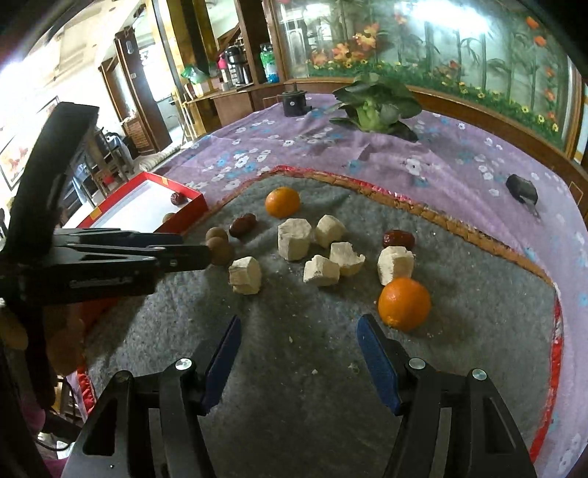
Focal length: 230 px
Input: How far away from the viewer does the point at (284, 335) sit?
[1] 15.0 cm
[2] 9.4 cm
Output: 1
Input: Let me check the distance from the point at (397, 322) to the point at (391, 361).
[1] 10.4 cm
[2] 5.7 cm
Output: 2
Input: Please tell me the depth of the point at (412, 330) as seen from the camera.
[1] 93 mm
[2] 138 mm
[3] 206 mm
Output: 2
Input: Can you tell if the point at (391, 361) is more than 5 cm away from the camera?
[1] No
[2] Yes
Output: 2
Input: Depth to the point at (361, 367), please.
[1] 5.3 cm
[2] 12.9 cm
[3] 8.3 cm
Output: 2
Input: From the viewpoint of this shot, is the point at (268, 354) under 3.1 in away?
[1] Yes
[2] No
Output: 2
